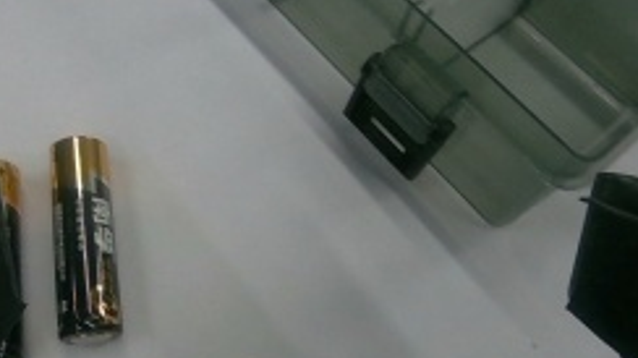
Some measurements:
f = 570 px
1. Which one is more in the foreground, the organizer box at 534,37 or the batteries at 84,236?
Options: the organizer box | the batteries
the batteries
2. Would the batteries at 84,236 make it through a 2.7 centimeters-wide passage?
Options: Yes | No
Yes
